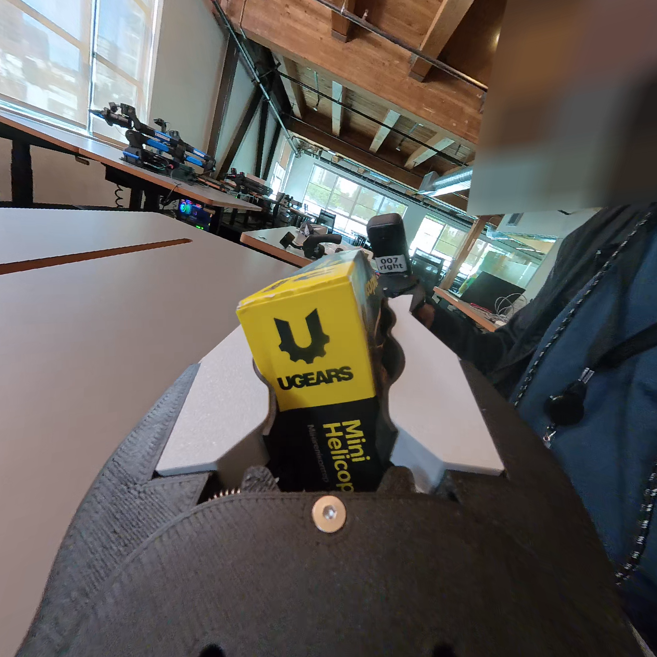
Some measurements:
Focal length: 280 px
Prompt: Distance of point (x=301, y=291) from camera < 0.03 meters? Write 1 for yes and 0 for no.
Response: 0

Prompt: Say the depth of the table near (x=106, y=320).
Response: 0.27 meters

